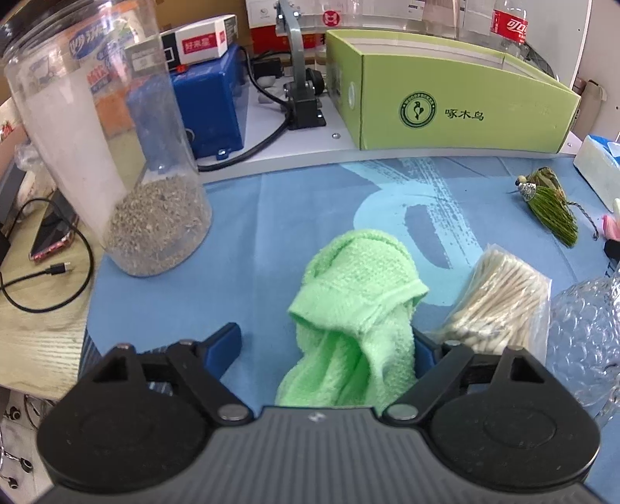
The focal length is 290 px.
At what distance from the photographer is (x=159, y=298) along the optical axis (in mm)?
173

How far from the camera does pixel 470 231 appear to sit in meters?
0.20

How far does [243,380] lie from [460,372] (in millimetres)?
113

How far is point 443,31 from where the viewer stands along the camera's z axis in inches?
11.51

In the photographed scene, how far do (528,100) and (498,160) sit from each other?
7.9 centimetres

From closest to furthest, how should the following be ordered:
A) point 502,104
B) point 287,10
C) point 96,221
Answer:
point 96,221
point 502,104
point 287,10

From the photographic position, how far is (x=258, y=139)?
25.8 centimetres

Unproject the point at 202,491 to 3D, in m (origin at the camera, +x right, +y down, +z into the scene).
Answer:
(-0.020, 0.041, 0.034)

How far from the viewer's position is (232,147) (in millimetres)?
245

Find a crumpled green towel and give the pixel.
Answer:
(357, 310)

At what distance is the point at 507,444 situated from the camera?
4.1 centimetres

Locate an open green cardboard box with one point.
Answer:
(446, 97)

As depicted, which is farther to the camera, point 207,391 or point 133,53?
point 133,53

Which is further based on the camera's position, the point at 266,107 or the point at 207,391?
the point at 266,107

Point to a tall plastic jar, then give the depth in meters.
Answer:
(112,155), 0.115 meters

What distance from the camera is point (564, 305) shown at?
4.72 inches

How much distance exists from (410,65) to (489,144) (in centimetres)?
12.7

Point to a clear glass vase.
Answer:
(581, 330)

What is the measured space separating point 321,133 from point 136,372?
0.828ft

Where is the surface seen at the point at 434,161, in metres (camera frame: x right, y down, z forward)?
(0.111, -0.092, 0.252)

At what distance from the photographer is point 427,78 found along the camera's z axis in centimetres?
18.4
